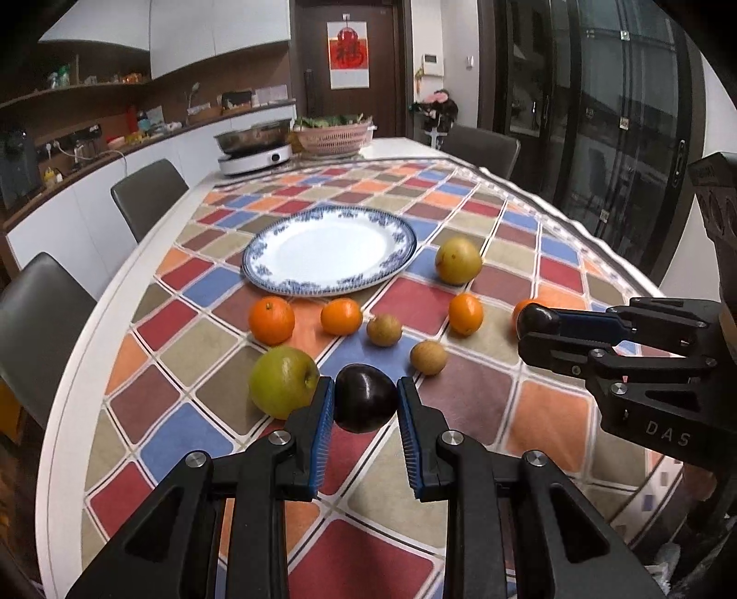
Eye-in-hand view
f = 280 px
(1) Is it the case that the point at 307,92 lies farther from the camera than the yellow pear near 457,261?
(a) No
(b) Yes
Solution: (b) Yes
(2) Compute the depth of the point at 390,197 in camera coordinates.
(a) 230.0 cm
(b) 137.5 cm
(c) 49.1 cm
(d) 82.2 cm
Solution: (c) 49.1 cm
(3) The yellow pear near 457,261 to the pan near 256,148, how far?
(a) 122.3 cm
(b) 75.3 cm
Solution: (b) 75.3 cm
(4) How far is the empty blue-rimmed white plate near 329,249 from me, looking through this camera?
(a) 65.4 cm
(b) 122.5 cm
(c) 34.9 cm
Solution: (c) 34.9 cm
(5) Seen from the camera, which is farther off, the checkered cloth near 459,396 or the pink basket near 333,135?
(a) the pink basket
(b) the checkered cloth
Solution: (a) the pink basket
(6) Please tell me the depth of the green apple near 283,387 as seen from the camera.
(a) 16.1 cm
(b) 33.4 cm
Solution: (a) 16.1 cm
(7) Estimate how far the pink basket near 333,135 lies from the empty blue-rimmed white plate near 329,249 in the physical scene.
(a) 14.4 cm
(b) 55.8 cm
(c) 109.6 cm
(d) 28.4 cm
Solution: (b) 55.8 cm
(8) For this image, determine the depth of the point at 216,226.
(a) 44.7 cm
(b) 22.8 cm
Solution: (a) 44.7 cm
